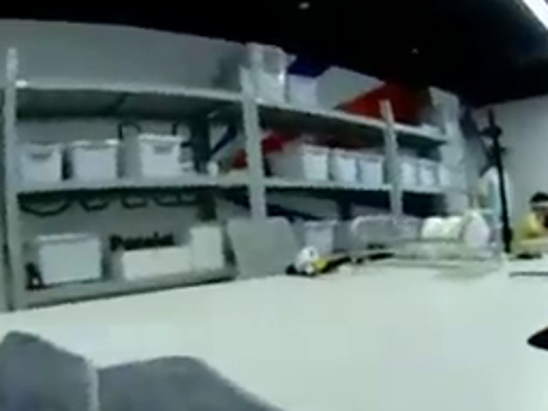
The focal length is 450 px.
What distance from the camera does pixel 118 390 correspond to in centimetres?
36.4

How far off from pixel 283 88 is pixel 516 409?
3142 mm

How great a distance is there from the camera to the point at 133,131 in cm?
312.0

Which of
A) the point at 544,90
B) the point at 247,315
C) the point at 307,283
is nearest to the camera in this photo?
the point at 247,315

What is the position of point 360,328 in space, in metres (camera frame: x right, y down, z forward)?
(0.127, 0.172, 0.626)

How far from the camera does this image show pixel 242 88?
292.8 centimetres

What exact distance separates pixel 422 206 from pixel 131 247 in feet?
9.353

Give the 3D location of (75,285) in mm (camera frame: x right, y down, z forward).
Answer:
(-1069, 414, 2260)

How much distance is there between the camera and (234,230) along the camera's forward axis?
253.2 centimetres

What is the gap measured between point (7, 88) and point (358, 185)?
255.1 cm

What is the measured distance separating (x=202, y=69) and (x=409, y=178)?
1955mm

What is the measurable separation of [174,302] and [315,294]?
13.16 inches

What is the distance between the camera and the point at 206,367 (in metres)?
0.443

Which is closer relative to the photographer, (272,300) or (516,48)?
(272,300)

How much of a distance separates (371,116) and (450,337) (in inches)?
175.68

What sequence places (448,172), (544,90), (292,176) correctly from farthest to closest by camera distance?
(544,90) → (448,172) → (292,176)

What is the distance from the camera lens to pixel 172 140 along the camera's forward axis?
262.5cm

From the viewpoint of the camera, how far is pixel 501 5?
3623mm

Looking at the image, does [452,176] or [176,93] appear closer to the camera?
[176,93]

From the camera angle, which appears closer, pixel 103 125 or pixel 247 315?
pixel 247 315

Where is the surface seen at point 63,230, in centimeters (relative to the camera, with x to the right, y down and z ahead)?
(-136.1, 12.8, 272.1)

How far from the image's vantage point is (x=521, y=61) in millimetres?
4759

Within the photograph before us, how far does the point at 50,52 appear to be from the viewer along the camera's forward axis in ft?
9.196
